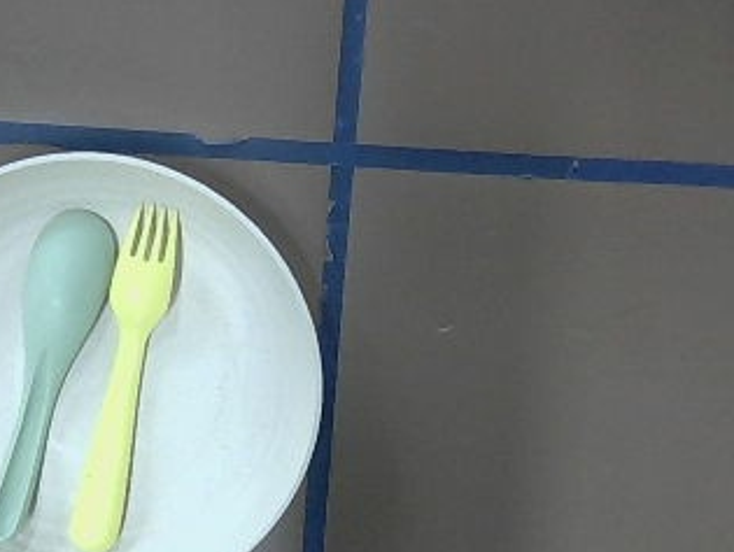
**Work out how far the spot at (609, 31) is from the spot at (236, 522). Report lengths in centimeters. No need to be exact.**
26

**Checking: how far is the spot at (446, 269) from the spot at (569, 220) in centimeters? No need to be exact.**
6

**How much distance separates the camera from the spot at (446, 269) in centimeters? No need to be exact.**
48

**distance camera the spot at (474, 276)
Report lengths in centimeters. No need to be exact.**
48

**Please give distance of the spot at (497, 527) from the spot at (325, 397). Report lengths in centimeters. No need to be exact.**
10

